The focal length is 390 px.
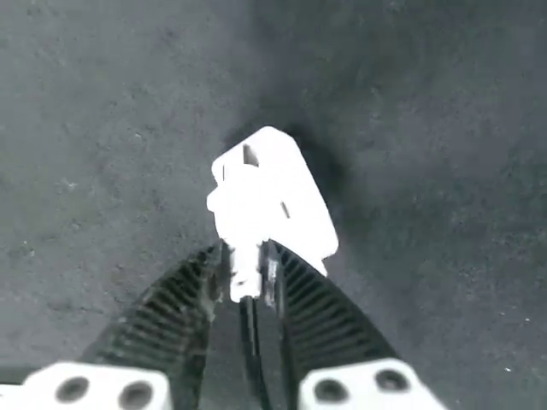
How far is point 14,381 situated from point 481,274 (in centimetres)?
26.9

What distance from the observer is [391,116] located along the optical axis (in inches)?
5.69

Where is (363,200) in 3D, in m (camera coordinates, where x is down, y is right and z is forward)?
(0.000, 0.040, 0.161)

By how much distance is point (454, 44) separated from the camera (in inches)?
5.18

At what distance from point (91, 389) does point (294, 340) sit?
4.2cm

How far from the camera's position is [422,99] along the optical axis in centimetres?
14.1

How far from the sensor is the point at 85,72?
0.474 ft

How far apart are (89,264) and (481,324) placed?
0.191 meters

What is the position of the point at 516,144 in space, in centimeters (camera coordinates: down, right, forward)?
(-2.1, 9.3, 14.6)

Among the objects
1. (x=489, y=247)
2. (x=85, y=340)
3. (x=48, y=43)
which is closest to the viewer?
(x=48, y=43)

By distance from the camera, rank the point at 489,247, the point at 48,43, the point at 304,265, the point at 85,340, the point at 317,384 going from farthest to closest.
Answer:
the point at 85,340, the point at 489,247, the point at 48,43, the point at 304,265, the point at 317,384

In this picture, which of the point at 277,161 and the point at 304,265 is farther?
the point at 277,161

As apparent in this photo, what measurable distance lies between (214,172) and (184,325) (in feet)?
0.251

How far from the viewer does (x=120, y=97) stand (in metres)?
0.148

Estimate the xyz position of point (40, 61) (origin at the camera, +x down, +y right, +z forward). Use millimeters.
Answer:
(-51, -84, 144)

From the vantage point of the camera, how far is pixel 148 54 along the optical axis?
0.140 m

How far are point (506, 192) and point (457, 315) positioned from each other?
6.6 centimetres

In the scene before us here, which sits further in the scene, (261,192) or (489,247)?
(489,247)

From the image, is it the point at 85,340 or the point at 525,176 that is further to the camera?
the point at 85,340

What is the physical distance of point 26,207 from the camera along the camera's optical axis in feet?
0.574

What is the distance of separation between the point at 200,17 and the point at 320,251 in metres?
0.099

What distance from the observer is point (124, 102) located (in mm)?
149

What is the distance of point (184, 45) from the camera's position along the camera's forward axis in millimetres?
138
